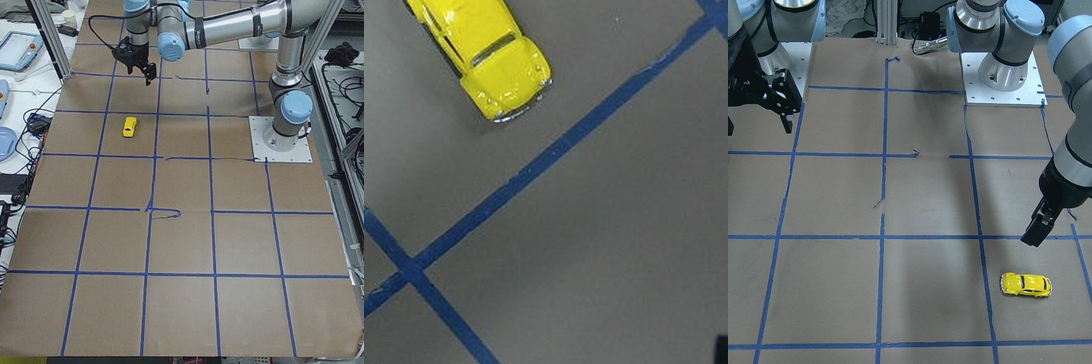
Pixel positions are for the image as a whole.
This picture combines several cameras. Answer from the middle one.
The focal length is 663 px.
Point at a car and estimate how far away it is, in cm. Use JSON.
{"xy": [472, 29], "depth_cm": 35.3}
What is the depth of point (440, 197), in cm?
38.5
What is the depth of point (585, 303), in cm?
39.6
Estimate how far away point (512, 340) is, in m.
0.395
